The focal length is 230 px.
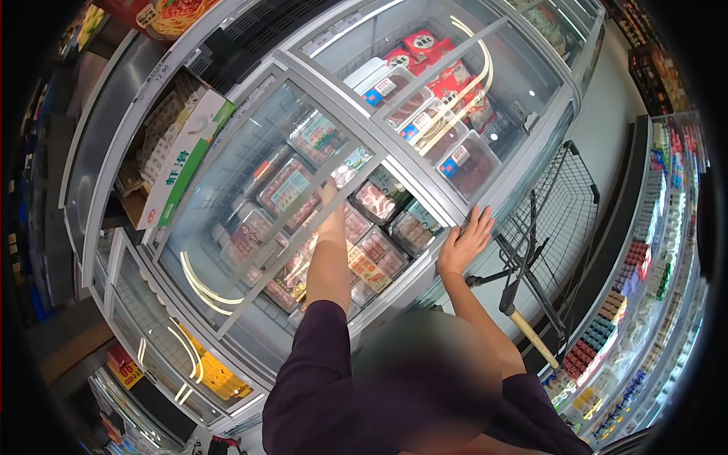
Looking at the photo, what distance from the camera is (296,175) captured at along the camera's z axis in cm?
74.5

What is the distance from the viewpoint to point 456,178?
28.35 inches

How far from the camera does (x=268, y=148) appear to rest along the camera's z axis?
0.715 meters

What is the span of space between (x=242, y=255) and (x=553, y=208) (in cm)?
145.3

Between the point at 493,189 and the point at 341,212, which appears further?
the point at 341,212

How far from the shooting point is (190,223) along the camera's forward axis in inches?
24.22

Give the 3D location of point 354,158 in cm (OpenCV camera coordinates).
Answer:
(-2.8, -20.2, 70.1)

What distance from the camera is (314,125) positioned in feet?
2.376

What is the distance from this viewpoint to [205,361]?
0.777 m

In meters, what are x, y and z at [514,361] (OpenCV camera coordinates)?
(0.244, 0.222, 0.264)

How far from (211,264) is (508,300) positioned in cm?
93.9

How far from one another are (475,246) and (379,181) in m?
0.382

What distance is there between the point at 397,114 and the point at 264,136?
0.448m

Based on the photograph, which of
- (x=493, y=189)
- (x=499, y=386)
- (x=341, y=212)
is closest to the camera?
(x=499, y=386)

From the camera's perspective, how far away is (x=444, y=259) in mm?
479

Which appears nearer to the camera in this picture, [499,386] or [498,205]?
[499,386]

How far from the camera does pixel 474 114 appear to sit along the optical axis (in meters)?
0.814

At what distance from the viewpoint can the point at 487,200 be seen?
493 millimetres

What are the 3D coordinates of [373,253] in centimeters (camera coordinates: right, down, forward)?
(3.5, 10.1, 77.0)

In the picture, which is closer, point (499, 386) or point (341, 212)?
point (499, 386)

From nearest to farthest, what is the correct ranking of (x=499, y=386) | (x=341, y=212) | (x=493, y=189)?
(x=499, y=386)
(x=493, y=189)
(x=341, y=212)

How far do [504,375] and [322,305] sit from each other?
310 mm

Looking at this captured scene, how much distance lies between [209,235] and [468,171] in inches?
38.51
